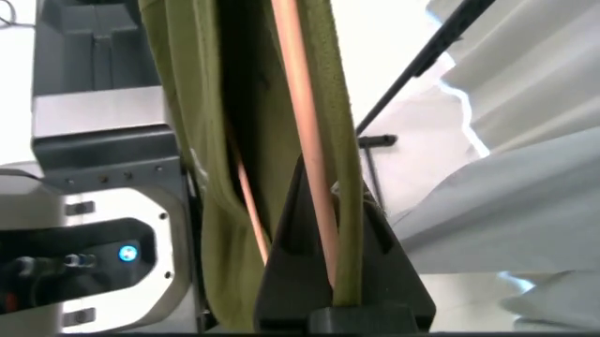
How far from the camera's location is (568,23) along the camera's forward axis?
0.943 metres

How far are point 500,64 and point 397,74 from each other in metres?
0.388

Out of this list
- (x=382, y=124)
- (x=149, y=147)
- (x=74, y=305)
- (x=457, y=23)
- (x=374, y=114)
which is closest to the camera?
(x=74, y=305)

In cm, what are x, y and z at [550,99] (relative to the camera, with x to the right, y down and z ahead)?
(84.1, -22.6, 99.4)

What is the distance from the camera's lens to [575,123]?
90.8 cm

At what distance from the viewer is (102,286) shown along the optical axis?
30.6cm

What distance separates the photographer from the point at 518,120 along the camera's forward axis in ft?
3.649

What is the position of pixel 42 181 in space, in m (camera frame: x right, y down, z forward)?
(-0.280, 0.015, 0.325)

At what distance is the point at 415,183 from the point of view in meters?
1.173

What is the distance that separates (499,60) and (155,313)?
1384 millimetres

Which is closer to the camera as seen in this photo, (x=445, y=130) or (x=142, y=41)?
(x=142, y=41)

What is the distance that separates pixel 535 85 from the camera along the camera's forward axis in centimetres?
103.3

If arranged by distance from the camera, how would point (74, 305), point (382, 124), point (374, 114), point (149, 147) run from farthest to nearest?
point (382, 124)
point (374, 114)
point (149, 147)
point (74, 305)

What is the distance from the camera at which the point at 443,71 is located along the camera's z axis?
137.7 cm

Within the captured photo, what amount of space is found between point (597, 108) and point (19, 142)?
68.04 inches

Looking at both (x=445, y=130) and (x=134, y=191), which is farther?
(x=445, y=130)

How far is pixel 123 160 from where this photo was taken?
1.120 ft

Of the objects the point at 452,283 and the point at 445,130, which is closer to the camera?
the point at 452,283

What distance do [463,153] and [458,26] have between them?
2.650 ft

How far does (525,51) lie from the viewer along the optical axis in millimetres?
1077

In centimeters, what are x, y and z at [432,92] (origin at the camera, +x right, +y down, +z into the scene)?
(59.5, -33.6, 133.6)

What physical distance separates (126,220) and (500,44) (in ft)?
4.401

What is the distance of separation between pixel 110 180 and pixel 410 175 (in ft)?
3.498
